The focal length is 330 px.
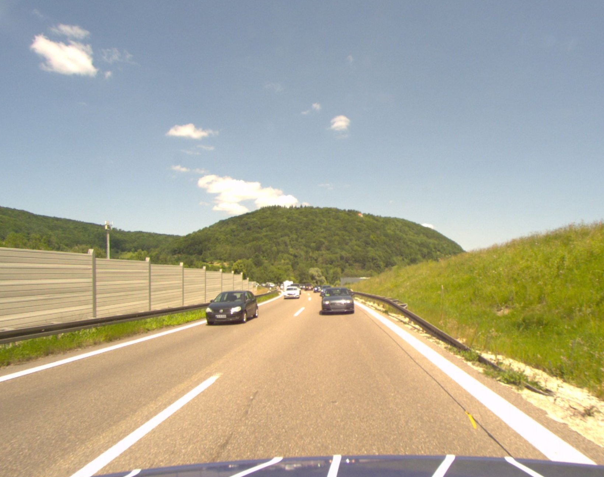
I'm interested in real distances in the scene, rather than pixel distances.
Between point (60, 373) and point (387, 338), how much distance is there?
792 centimetres

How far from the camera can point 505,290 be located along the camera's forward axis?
12415 mm

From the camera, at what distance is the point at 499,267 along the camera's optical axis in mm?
16605

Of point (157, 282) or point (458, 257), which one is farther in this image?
point (458, 257)

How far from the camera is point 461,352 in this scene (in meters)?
6.30

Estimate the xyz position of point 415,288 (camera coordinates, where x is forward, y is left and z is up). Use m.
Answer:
(26.80, -9.62, -4.20)

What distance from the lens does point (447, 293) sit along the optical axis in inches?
732

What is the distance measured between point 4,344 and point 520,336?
12536 mm

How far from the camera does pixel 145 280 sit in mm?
17404

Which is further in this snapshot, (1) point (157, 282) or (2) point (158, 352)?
(1) point (157, 282)

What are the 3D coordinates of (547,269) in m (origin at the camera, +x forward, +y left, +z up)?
(12.32, -9.84, -1.21)

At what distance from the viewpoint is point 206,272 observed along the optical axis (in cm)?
2590

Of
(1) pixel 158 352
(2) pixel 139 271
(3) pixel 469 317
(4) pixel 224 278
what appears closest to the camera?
(1) pixel 158 352

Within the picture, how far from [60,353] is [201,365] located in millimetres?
4177

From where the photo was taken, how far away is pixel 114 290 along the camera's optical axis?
1501 cm

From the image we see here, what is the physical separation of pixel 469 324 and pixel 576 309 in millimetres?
2920

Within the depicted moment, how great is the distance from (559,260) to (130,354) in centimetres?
1483

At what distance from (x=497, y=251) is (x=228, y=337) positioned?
19316 millimetres

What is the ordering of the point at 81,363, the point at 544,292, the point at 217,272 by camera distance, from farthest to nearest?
the point at 217,272 > the point at 544,292 > the point at 81,363

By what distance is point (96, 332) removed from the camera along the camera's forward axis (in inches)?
431

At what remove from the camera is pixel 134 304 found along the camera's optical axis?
1635 centimetres

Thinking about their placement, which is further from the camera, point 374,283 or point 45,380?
point 374,283

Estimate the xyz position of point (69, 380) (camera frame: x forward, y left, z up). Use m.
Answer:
(6.70, 4.46, -2.79)
